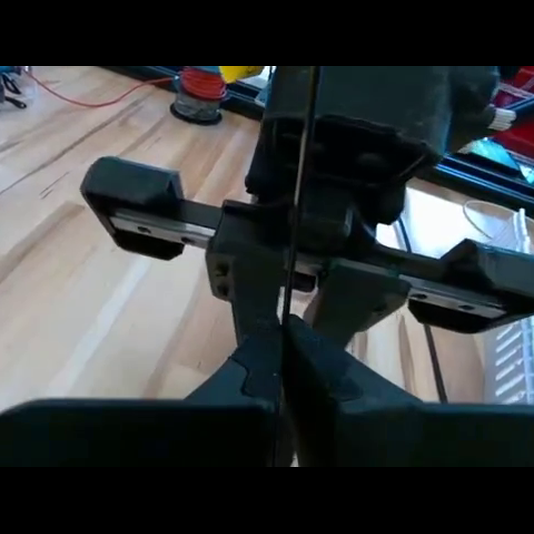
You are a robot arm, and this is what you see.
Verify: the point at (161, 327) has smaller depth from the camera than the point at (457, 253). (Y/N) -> N
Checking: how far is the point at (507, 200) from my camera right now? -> Around 50.8 centimeters.
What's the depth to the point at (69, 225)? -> Approximately 26.5 centimeters.
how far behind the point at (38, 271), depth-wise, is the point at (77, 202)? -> 5.7 centimeters behind.
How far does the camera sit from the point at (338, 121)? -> It's roughly 9.9 centimeters from the lens.
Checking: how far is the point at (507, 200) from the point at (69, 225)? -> I get 54.0 centimeters.
